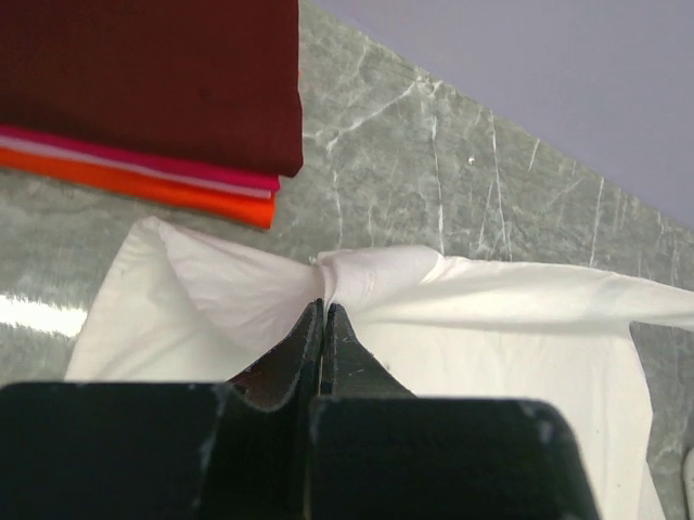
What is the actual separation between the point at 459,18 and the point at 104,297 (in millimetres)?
430

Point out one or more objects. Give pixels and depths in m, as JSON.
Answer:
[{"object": "cloth", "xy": [488, 326], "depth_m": 0.450}]

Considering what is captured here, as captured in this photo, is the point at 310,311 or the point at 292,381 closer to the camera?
the point at 292,381

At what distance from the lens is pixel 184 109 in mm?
264

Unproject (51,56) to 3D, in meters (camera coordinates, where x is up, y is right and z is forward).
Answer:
(0.114, -0.163, 0.233)

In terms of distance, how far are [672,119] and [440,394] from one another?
18.34 inches

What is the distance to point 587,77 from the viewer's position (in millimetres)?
490

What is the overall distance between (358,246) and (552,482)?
0.374m

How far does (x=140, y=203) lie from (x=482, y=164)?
38.5 centimetres

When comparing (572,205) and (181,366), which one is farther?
(572,205)

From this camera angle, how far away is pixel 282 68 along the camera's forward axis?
0.307m

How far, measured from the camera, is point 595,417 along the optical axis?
0.512 meters

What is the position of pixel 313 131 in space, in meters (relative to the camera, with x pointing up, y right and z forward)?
(0.125, -0.030, 0.405)

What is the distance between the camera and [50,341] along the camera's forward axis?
268 millimetres

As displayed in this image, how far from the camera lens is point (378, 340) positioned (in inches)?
15.15

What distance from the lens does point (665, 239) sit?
710 millimetres

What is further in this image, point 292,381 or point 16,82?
point 16,82

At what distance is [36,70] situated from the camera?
0.228 metres
